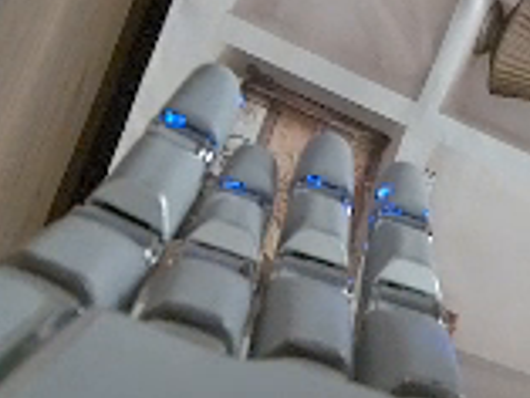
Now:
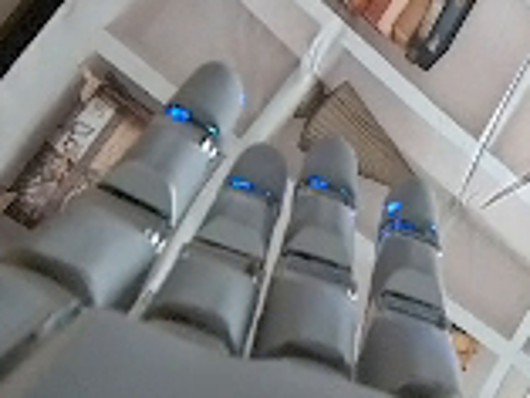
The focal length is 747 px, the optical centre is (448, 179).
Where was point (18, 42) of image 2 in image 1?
[139, 58]
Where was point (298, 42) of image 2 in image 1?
out of view
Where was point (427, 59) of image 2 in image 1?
out of view
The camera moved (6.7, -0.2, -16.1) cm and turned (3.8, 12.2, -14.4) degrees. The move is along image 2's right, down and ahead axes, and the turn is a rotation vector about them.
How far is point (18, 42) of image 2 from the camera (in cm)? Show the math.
Match in image 1: (139, 58)
Lens distortion: small, but non-square pixels can throw off triangulation
Depth by eye: about 62.5 cm
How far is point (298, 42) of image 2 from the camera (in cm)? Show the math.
Match in image 1: out of view, so can't triangulate
Depth by eye: about 72.3 cm
